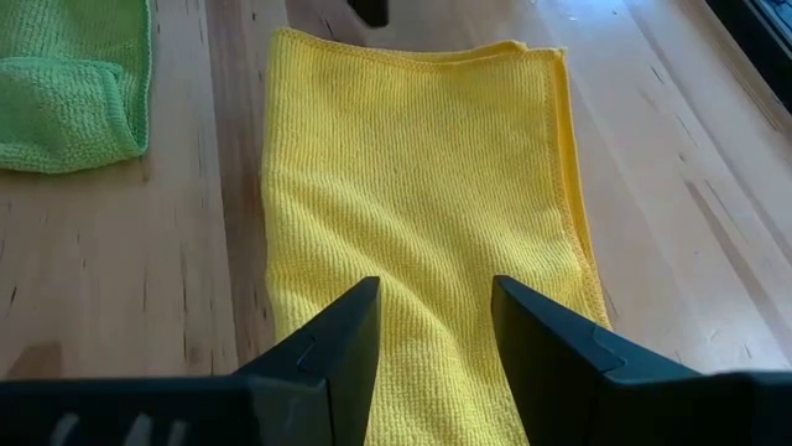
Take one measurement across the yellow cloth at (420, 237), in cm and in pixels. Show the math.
True size ≈ 16.5 cm
Edges: (266, 237), (589, 237)
Size in pixels = 589 − 266 = 323 px
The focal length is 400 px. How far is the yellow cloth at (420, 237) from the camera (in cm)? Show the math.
Distance = focal length × true size / size in pixels = 400 × 16.5 / 323 = 20.4 cm
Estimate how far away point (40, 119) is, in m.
0.158
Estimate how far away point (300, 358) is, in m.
0.062
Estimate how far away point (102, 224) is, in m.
0.163
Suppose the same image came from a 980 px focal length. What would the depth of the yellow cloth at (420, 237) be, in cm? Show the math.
Distance = focal length × true size / size in pixels = 980 × 16.5 / 323 = 50.1 cm
